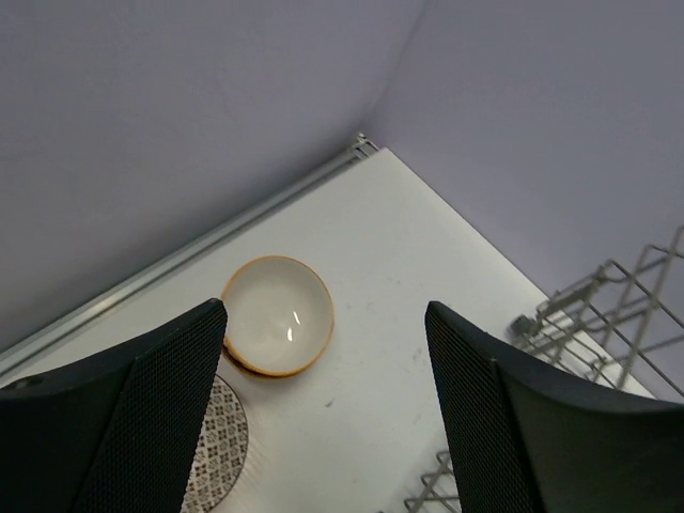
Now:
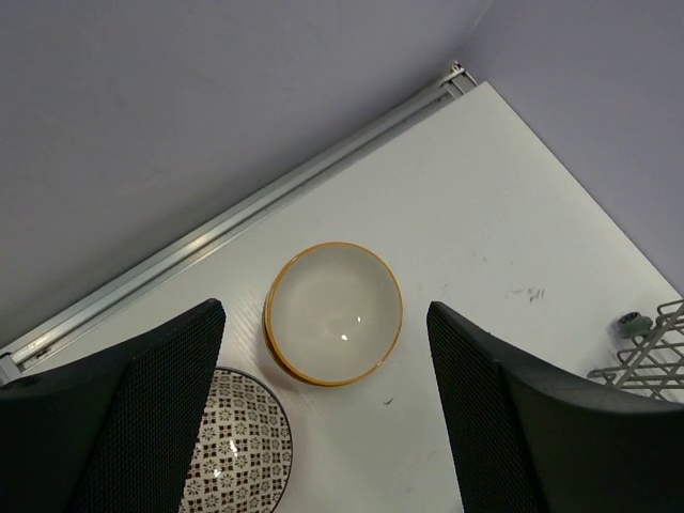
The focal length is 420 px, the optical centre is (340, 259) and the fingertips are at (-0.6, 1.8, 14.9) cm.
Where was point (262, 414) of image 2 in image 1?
[217, 406]
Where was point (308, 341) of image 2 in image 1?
[256, 344]
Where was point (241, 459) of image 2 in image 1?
[198, 454]
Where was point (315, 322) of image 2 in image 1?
[262, 325]
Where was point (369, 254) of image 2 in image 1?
[302, 265]
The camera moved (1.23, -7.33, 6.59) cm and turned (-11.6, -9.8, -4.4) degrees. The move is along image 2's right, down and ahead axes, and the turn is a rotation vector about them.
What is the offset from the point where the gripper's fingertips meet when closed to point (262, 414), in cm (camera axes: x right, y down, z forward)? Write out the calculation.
In image 1: (217, 406)
Lens distortion: small
Corrected for the turn = (217, 406) rotated by (11.6, 9.8, 4.4) degrees = (289, 306)
Parallax in y = 306 - 414 = -108 px
Pixels from centre = 306 - 259 = 47 px
Depth = (focal length × move down - pixels from centre × move ahead) / parallax = (420 × (-7.33) - 47 × 6.59) / (-108) = (-3078.6 - 309.73) / (-108) = -3388.33 / (-108) = 31.4 cm
Right of the camera = (x - centre x) × depth / focal length = (262 - 340) × 31.4 / 420 = -5.8 cm
Down from the camera = (y - centre y) × depth / focal length = (414 - 259) × 31.4 / 420 = 11.6 cm
From the fingertips = (right, down, depth) - fingertips = (-5.8, 11.6, 31.4) - (-0.6, 1.8, 14.9) = (-5.2, 9.8, 16.5) cm
Between the fingers? no
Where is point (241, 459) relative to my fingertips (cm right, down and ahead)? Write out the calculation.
In image 1: (198, 454)
Lens distortion: small
Corrected for the turn = (198, 454) rotated by (11.6, 9.8, 4.4) degrees = (271, 345)
Parallax in y = 345 - 459 = -114 px
Pixels from centre = 345 - 259 = 86 px
Depth = (focal length × move down - pixels from centre × move ahead) / parallax = (420 × (-7.33) - 86 × 6.59) / (-114) = (-3078.6 - 566.74) / (-114) = -3645.34 / (-114) = 32.0 cm
Right of the camera ≈ -7.7 cm
Down from the camera ≈ 15.4 cm
From the fingertips = (right, down, depth) - fingertips = (-7.7, 15.4, 32.0) - (-0.6, 1.8, 14.9) = (-7.1, 13.6, 17.1) cm
Between the fingers? no
